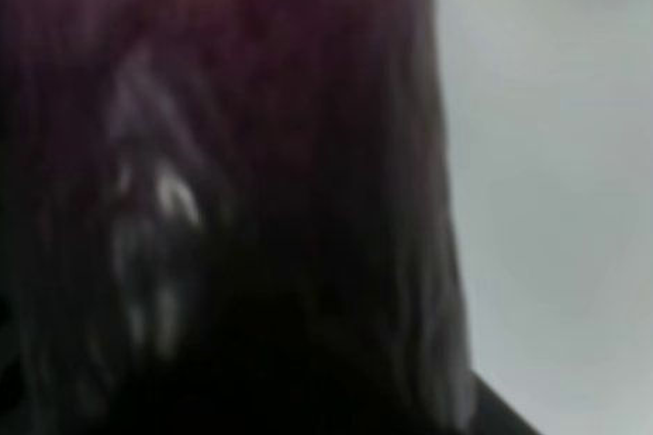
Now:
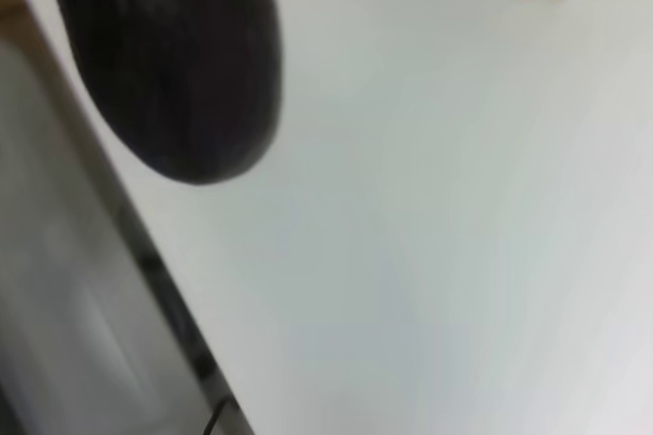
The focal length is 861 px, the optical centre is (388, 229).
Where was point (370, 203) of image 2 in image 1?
[603, 253]
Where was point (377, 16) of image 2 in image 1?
out of view
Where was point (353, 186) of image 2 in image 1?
[585, 223]
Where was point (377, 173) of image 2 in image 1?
[625, 216]
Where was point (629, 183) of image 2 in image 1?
out of view
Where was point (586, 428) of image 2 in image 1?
out of view
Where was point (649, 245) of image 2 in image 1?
out of view
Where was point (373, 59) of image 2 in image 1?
out of view
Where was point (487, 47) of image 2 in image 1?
out of view
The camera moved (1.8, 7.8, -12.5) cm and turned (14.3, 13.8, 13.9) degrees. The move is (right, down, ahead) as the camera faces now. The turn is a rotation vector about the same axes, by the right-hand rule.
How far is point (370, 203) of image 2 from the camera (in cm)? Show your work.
Match in image 1: (603, 253)
Lens distortion: small
Without the rotation = (603, 253) rotated by (-14.3, -13.8, -13.9) degrees = (421, 441)
Shift in y = 441 - 203 = 238 px
Pixels from centre = 441 - 229 = 212 px
Depth = (focal length * move down - pixels from centre * move ahead) / shift = (861 * 7.8 - 212 * (-12.5)) / 238 = (6715.8 - (-2650)) / 238 = 9365.8 / 238 = 39.4 cm
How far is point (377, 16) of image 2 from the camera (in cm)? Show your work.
Match in image 1: out of view, so can't triangulate
Estimated depth ≈ 38.6 cm
